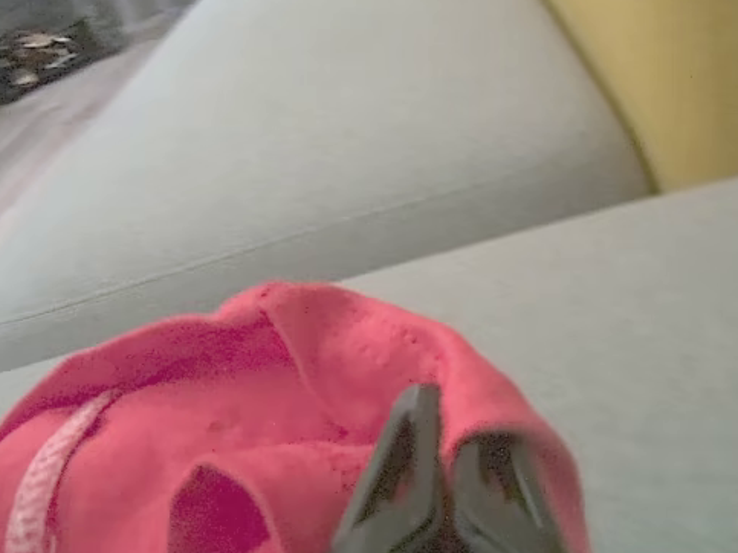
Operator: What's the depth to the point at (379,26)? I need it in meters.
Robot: Around 0.795 meters
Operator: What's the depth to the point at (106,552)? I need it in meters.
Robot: Around 0.139 meters
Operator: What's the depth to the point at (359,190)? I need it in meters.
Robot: Around 0.552 meters
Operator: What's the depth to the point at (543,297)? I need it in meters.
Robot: Around 0.313 meters
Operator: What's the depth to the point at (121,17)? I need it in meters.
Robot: Around 3.374 meters
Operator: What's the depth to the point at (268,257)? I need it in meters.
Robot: Around 0.553 meters
